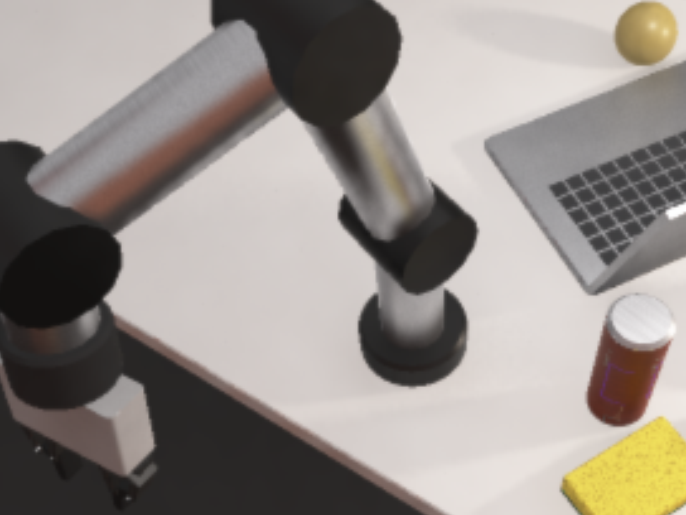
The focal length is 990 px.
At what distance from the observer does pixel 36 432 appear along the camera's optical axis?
0.73 metres

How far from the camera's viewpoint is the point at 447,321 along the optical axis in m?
0.88

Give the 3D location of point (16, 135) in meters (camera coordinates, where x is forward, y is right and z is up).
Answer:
(1.120, -0.354, 0.131)

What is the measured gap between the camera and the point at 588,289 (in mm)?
918

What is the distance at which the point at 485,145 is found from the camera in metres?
1.04

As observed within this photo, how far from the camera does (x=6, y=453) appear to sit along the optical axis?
5.609ft

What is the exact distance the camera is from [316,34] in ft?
1.73

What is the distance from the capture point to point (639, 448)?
803mm

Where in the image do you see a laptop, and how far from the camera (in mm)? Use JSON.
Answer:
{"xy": [684, 152], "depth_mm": 1007}

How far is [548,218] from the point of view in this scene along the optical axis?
0.97m

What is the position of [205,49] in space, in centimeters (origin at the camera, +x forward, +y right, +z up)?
(56.0, -7.4, 11.2)

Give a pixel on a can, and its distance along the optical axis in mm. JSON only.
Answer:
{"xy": [629, 359], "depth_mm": 754}
